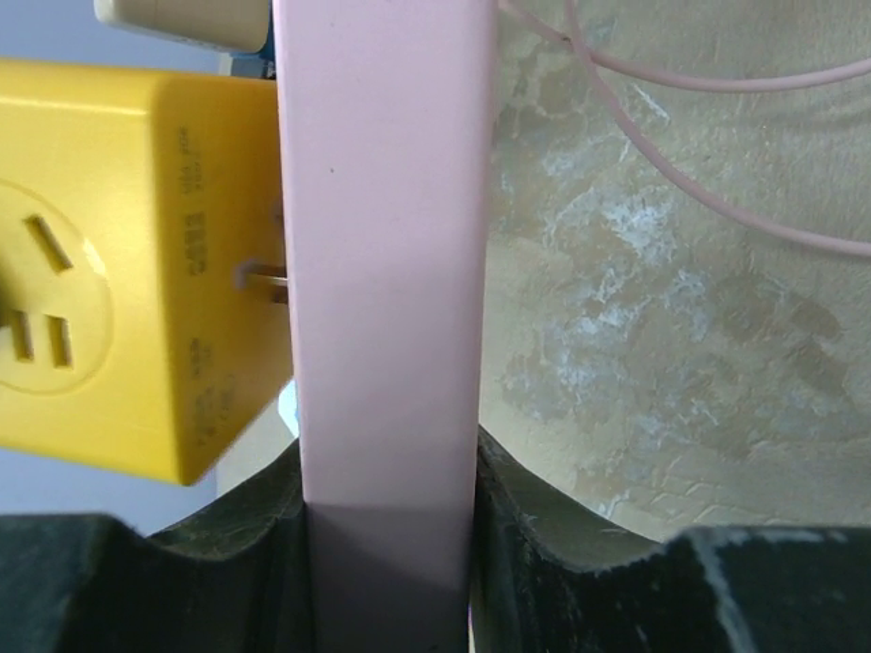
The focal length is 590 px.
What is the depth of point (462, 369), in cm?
8.2
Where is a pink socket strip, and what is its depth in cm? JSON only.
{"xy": [384, 61], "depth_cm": 6.9}
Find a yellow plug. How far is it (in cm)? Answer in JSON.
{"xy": [91, 173], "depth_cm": 7.2}
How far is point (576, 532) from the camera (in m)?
0.077
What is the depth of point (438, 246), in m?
0.076
